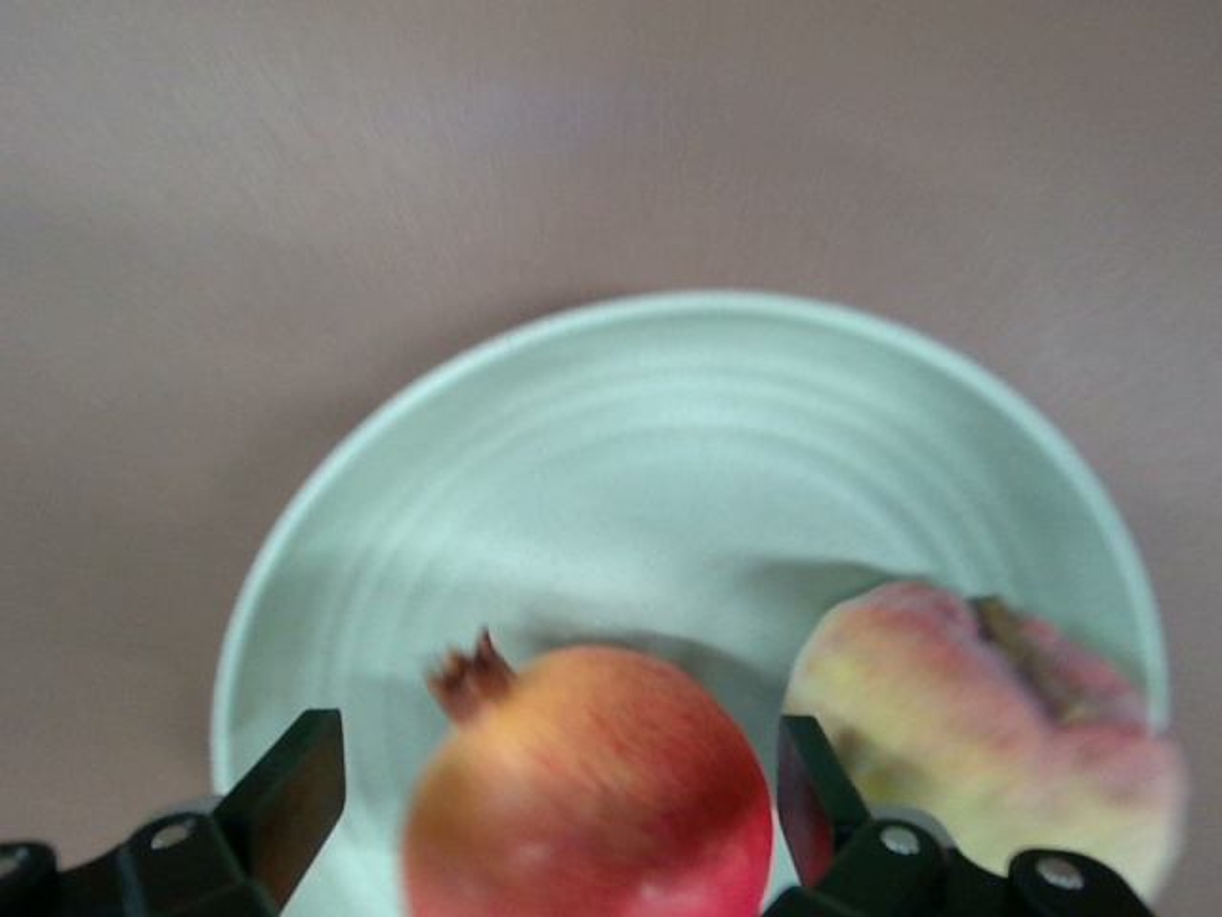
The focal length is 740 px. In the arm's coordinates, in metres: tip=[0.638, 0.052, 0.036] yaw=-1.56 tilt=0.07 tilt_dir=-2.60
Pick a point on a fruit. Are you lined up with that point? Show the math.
Fruit: at (592, 784)
Spot straight below the gripper: (567, 730)
Offset right in the picture ≈ 0.006 m
Offset up in the picture ≈ 0.001 m
Picture right, in the arm's axes = (cos(yaw), sin(yaw)) = (cos(-1.56), sin(-1.56)) = (0.011, -1.000)
Picture up, in the arm's axes = (-sin(yaw), cos(yaw)) = (1.000, 0.011)
Move = offset right × picture right + offset up × picture up = 0.006 × (0.011, -1.000) + 0.001 × (1.000, 0.011) = (0.001, -0.006) m
New position = tip + move = (0.638, 0.052) + (0.001, -0.006) = (0.639, 0.046) m
Distance to move = √(0.001² + (-0.006)²) = 0.006 m
Lined up (within 0.02 m)? 0.006 < 0.02, so yes
